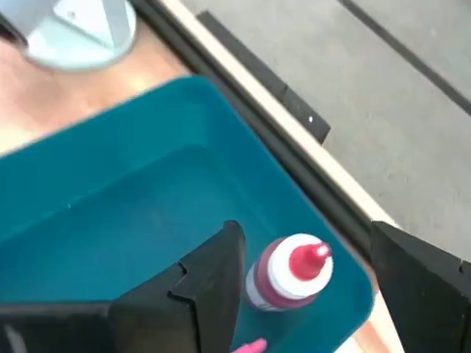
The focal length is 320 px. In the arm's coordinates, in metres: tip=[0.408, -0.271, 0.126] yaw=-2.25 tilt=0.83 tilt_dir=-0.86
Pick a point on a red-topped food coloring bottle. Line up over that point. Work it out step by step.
Red-topped food coloring bottle: pixel (289, 272)
Going straight down, the gripper lands at: (284, 255)
Error right in the image ≈ 0.003 m
Error up in the image ≈ -0.007 m
Image right, in the arm's axes = (cos(yaw), sin(yaw)) = (cos(-2.25), sin(-2.25)) = (-0.628, -0.778)
Image up, in the arm's axes = (-sin(yaw), cos(yaw)) = (0.778, -0.628)
Move = error right * image right + error up * image up = 0.003 * (-0.628, -0.778) + (-0.007) * (0.778, -0.628) = (-0.007, 0.002) m
Goal = tip + move = (0.408, -0.271) + (-0.007, 0.002) = (0.401, -0.269) m
Length of the move = sqrt((-0.007)^2 + 0.002^2) = 0.007 m
Already lined up (within 0.02 m)? 0.007 < 0.02, so yes
